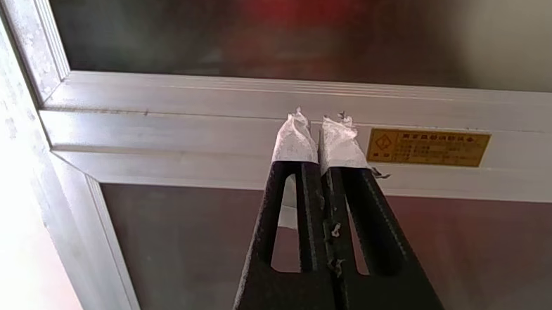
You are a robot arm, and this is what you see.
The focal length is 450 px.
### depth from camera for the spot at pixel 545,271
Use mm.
506 mm

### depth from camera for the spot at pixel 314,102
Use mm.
367 mm

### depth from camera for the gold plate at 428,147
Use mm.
391 mm

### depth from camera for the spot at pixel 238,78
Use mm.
359 mm

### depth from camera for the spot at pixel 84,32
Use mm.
340 mm

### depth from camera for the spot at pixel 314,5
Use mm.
318 mm

